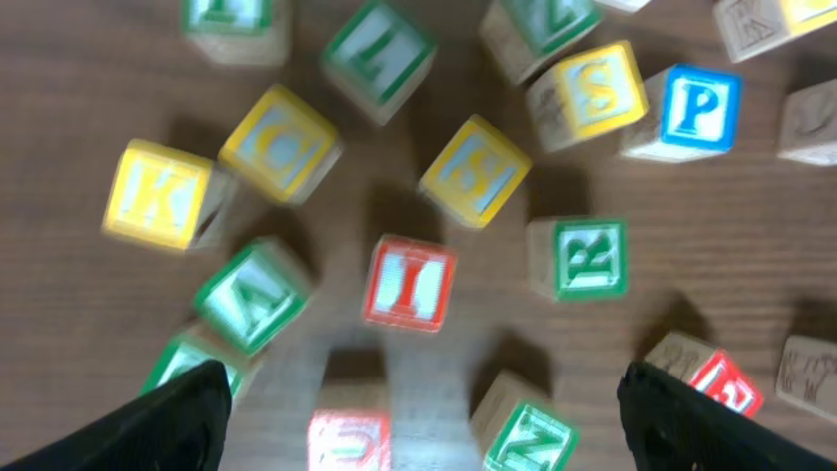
After spinning the image half a turn, is the cube at pixel [283, 148] on the right-hand side?
A: no
B: yes

B

To get the cube at pixel [283, 148] closer to the gripper, should someone slide it left or right in the camera image?
A: right
B: left

A

